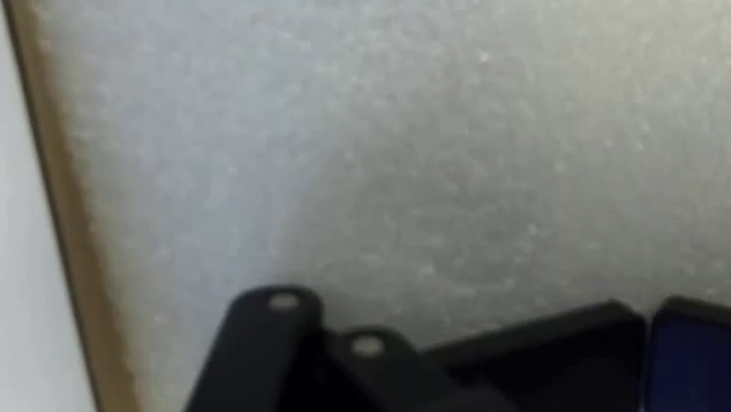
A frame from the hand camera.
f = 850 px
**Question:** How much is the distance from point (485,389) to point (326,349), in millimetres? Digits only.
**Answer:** 30

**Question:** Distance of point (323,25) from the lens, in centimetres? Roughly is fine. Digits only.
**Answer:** 14

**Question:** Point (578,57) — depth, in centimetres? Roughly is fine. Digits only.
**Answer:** 14

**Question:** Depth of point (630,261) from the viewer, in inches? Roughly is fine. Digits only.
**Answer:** 6

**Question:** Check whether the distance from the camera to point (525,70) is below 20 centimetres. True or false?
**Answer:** True.

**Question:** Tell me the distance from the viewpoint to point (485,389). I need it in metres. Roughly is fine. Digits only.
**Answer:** 0.11

